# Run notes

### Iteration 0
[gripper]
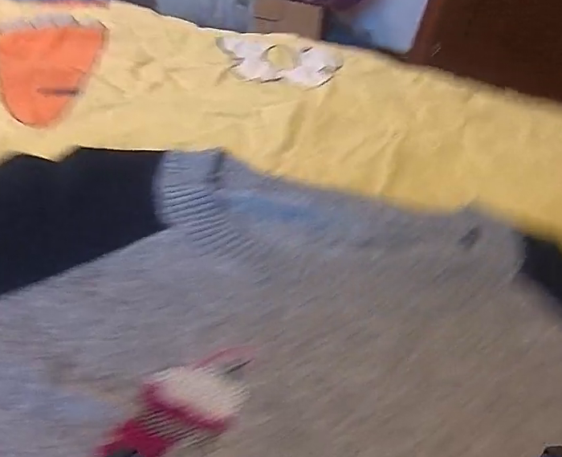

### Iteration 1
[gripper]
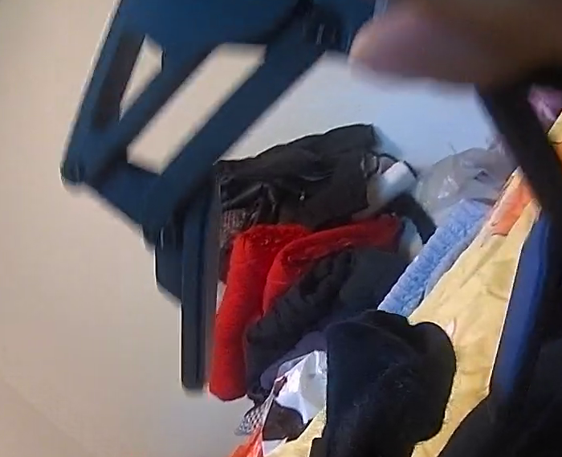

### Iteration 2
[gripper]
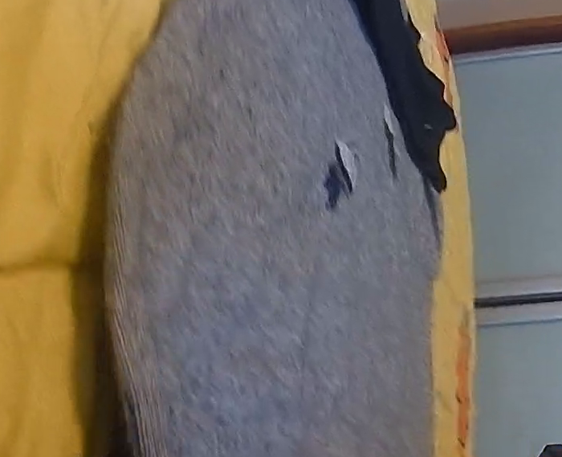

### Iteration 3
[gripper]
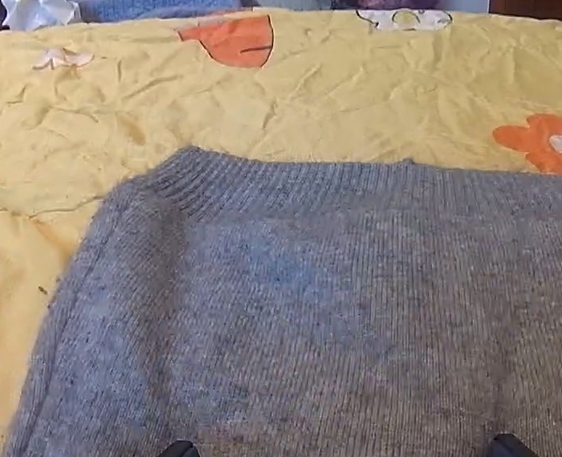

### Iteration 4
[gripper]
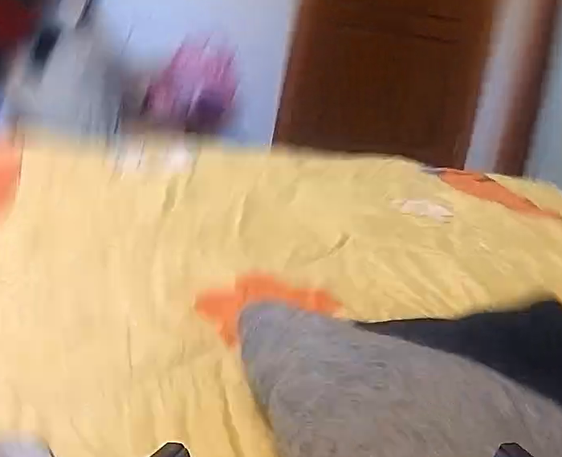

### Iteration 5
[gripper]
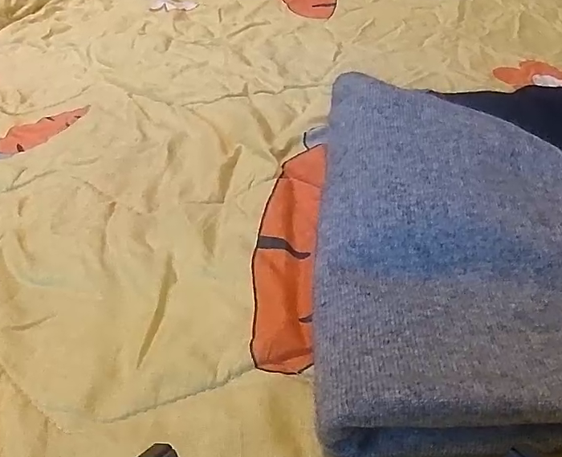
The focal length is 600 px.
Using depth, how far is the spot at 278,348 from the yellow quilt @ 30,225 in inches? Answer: A string stretched from the spot at 278,348 to the yellow quilt @ 30,225 would measure 6.9 in.
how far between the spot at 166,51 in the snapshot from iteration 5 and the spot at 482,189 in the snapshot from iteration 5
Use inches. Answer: The spot at 166,51 in the snapshot from iteration 5 and the spot at 482,189 in the snapshot from iteration 5 are 14.4 in apart.
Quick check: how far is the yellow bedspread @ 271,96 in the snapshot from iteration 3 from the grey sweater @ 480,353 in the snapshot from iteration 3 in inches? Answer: The straight-line distance between the yellow bedspread @ 271,96 in the snapshot from iteration 3 and the grey sweater @ 480,353 in the snapshot from iteration 3 is 11.5 in.
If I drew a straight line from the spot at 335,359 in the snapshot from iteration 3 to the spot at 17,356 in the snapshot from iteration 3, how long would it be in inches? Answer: Taking depth into account, the spot at 335,359 in the snapshot from iteration 3 and the spot at 17,356 in the snapshot from iteration 3 are 4.7 in apart.
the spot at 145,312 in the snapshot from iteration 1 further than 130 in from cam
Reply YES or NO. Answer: NO
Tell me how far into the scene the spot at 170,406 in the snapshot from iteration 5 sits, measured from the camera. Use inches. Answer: From the lens, the spot at 170,406 in the snapshot from iteration 5 is about 8.9 in away.
